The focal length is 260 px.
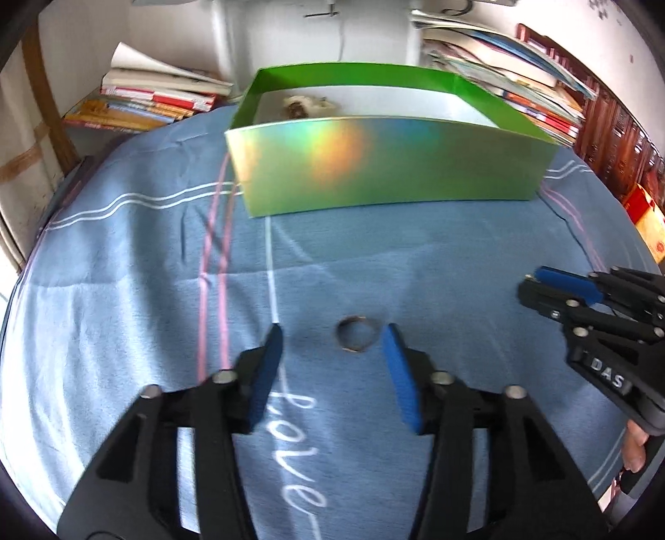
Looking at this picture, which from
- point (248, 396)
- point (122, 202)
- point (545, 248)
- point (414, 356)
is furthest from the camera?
point (122, 202)

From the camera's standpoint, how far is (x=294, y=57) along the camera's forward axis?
0.372m

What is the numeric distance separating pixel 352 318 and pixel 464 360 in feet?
0.225

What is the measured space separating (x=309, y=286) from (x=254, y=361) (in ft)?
0.229

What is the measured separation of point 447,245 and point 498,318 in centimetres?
6.3

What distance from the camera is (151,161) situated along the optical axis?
9.62 inches

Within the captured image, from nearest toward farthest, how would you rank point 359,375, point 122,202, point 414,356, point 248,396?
point 248,396 → point 414,356 → point 359,375 → point 122,202

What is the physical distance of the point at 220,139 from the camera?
0.255 meters

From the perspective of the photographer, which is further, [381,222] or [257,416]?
[381,222]

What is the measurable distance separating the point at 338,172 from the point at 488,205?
0.141 metres

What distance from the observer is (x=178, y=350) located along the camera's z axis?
12.4cm

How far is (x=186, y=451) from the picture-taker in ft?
0.302

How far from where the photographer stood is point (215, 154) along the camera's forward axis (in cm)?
23.6

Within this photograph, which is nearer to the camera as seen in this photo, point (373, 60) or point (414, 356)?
point (414, 356)

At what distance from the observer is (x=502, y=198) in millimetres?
194

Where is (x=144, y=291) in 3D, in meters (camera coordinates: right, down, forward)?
(-0.130, 0.015, 0.142)

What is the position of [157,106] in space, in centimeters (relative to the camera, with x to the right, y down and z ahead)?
(-27.3, -25.1, 26.7)

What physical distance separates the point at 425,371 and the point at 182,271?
15.8cm

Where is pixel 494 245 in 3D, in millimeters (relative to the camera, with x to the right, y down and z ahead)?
(125, -18, 168)

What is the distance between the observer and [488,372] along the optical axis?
11.8 cm

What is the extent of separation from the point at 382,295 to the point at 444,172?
0.102 metres

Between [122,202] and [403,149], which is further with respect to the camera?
[122,202]

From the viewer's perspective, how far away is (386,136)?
13.8cm
